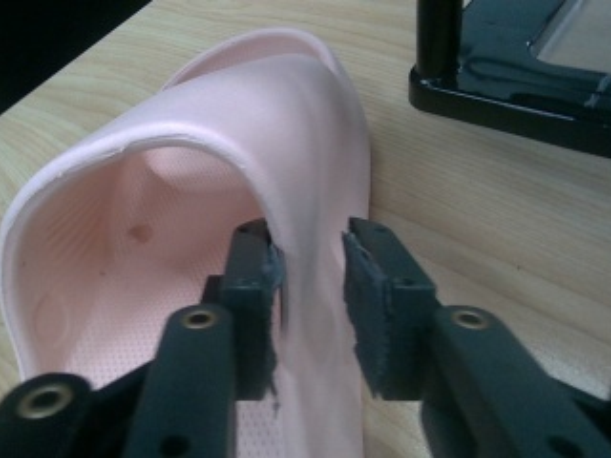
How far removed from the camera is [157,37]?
0.297 m

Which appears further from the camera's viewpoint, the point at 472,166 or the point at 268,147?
the point at 472,166

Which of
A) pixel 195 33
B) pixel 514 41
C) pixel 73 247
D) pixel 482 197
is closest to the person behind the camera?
pixel 73 247

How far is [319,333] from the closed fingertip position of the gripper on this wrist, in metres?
0.028

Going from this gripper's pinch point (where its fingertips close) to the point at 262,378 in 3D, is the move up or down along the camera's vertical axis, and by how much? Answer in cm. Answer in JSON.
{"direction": "down", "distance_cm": 2.0}

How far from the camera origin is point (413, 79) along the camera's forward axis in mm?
183

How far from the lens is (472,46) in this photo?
184mm

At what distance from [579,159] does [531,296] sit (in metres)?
0.059

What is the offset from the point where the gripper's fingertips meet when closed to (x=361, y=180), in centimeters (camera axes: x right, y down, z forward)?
(2.0, -2.4, 4.1)

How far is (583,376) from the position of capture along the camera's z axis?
4.52 inches

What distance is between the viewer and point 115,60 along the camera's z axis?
0.292m

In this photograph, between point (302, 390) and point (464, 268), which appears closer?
point (302, 390)

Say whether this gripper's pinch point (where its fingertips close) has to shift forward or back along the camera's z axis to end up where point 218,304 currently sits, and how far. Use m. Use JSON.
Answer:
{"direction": "back", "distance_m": 0.041}

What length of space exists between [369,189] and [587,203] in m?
0.071

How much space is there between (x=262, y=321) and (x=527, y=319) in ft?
0.297

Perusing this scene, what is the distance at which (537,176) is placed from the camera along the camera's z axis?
15.4 cm

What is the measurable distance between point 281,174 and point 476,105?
126 mm

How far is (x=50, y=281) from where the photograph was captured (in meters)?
0.116

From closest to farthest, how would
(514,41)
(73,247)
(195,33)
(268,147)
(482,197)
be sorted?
(268,147) < (73,247) < (482,197) < (514,41) < (195,33)

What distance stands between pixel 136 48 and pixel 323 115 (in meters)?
0.254

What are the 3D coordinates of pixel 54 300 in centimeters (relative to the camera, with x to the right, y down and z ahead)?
(-7.5, 2.2, 11.9)

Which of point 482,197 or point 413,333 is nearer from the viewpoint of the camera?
point 413,333

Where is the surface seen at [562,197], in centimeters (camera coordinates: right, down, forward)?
(8.7, -1.1, 14.7)

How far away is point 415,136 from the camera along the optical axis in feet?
0.585

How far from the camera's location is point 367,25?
238mm

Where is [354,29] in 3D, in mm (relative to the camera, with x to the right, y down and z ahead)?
(27, -114, 238)

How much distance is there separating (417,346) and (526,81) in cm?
13.6
